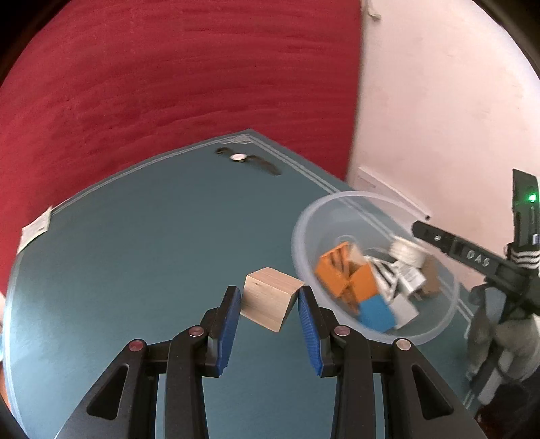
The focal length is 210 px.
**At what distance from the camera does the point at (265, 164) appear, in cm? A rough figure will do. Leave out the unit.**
38

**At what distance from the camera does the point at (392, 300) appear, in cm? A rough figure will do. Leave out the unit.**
17

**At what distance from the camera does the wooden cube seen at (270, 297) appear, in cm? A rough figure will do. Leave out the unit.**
11

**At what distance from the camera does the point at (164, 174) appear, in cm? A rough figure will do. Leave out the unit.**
38

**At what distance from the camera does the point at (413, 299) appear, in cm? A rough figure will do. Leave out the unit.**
20

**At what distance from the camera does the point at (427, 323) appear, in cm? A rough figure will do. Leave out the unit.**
17

